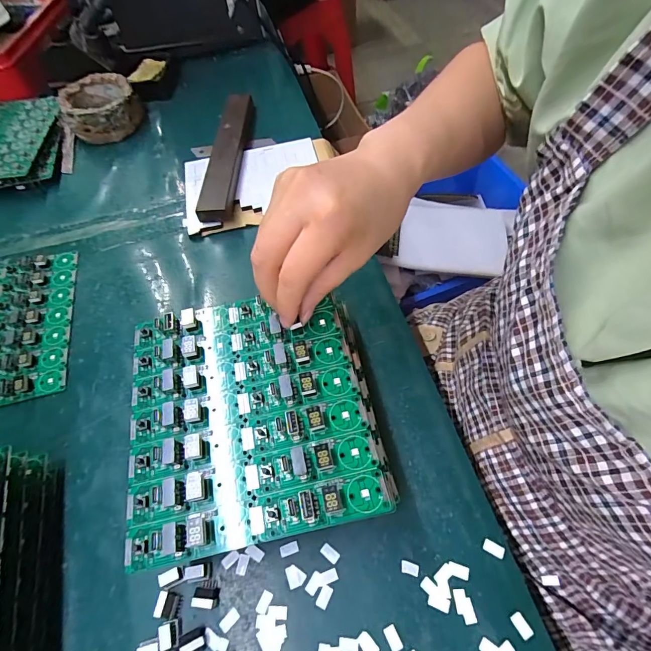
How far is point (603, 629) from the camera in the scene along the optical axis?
0.937 ft

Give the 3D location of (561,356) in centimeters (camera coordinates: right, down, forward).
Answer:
(11.2, 1.5, 18.6)

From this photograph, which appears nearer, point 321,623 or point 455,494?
point 321,623

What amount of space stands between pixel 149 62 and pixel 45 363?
1.374 ft

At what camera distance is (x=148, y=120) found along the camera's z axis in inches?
19.19

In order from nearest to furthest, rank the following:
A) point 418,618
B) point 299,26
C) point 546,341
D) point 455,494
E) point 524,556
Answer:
1. point 546,341
2. point 418,618
3. point 455,494
4. point 524,556
5. point 299,26

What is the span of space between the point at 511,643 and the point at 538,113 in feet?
0.97

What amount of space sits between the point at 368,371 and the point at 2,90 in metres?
0.60

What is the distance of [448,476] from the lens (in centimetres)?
25.7

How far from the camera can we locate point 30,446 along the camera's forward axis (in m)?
0.29

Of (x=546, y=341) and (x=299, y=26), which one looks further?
(x=299, y=26)

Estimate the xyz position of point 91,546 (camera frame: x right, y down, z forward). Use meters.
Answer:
(-0.151, 0.142, 0.253)

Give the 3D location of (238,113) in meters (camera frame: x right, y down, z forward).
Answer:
(-0.101, -0.246, 0.454)

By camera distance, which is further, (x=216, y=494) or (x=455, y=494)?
(x=455, y=494)

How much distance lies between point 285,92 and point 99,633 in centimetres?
59.7

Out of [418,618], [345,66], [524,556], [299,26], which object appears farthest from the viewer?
[345,66]

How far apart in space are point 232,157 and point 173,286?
0.17 metres

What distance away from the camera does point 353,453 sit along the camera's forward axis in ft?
0.71

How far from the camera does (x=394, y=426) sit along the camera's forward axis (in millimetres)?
277

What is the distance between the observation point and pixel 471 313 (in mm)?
388

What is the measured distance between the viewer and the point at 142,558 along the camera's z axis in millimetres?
198

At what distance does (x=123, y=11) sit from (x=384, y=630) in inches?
27.72

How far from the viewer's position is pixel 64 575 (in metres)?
0.25
